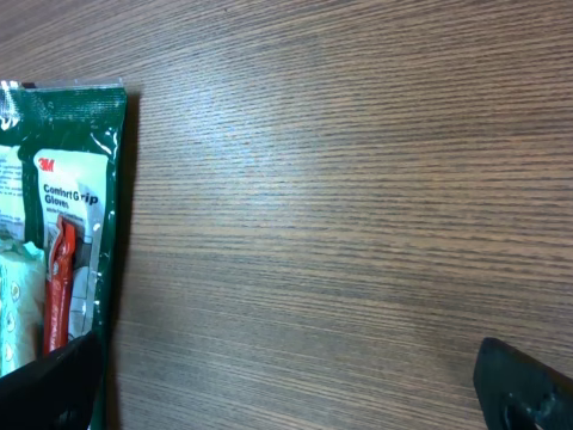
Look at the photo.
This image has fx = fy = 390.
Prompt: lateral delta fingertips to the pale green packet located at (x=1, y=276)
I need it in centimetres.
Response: left by 17.8

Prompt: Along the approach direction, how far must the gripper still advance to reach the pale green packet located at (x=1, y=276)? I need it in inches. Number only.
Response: 5.0

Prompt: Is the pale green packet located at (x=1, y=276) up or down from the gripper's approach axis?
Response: down

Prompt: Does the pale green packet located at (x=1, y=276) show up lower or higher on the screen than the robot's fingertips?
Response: higher

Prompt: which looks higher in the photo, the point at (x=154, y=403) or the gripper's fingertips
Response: the gripper's fingertips

